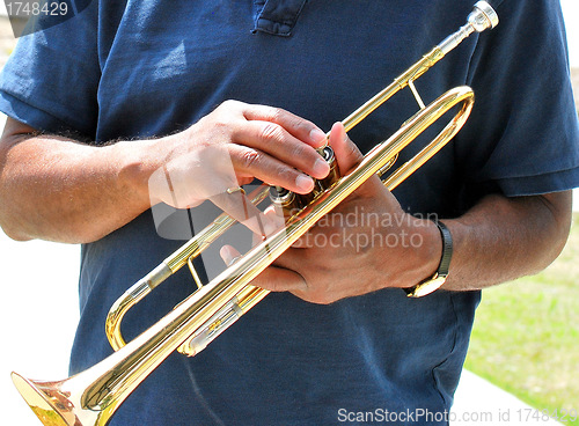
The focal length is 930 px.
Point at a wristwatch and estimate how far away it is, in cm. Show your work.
Pixel: (440, 270)
Edge pixels: (420, 296), (449, 230)
Span in the image = sqrt((449 - 420)^2 + (296 - 230)^2) = 72 px
Physical span: about 6.5 cm
Distance from the camera = focal length * physical span / span in the image = 930 * 6.5 / 72 = 84.0 cm
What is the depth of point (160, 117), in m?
0.873
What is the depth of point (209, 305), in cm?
77.3
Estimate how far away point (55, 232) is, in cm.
89.6
